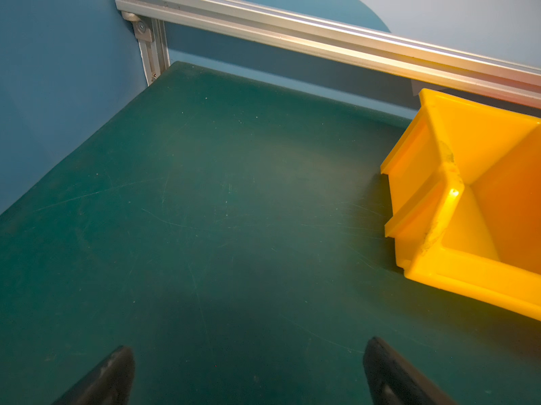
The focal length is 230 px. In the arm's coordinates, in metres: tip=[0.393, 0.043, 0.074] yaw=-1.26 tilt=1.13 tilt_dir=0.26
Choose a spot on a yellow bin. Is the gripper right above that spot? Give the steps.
Yellow bin: pixel (477, 165)
Where the gripper would land: (232, 371)
Offset right in the image ≈ 0.264 m
Offset up in the image ≈ 0.179 m
Image right, in the arm's axes = (cos(yaw), sin(yaw)) = (cos(-1.26), sin(-1.26)) = (0.306, -0.952)
Image up, in the arm's axes = (-sin(yaw), cos(yaw)) = (0.952, 0.306)
Move = offset right × image right + offset up × image up = 0.264 × (0.306, -0.952) + 0.179 × (0.952, 0.306) = (0.251, -0.197) m
Target = tip + move = (0.393, 0.043) + (0.251, -0.197) = (0.644, -0.154) m
Length of the move = √(0.251² + (-0.197)²) = 0.319 m
Lined up (within 0.02 m)? 0.319 ≥ 0.02, so no
